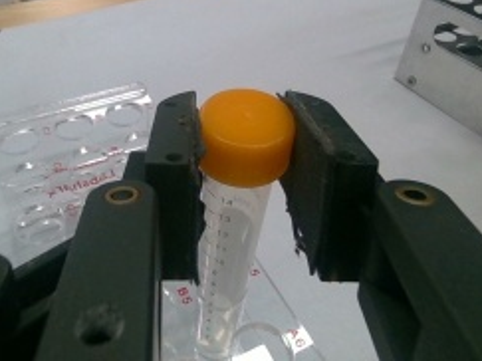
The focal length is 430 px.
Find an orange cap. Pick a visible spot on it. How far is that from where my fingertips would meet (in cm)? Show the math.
Where the fingertips would meet: pixel (234, 130), depth ≈ 11.2 cm
Orange cap: pixel (246, 123), depth ≈ 9.3 cm
Ahead = object depth − fingertip depth = 9.3 − 11.2 = -1.9 cm
Right of the fingertips ≈ 0.1 cm
Down from the fingertips ≈ -0.2 cm
Distance = √(ahead² + right² + down²) = √((-1.9)² + 0.1² + (-0.2)²) = 1.9 cm
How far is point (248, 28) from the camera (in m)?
0.420
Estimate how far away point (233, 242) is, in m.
0.098
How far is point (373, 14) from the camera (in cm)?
44.9
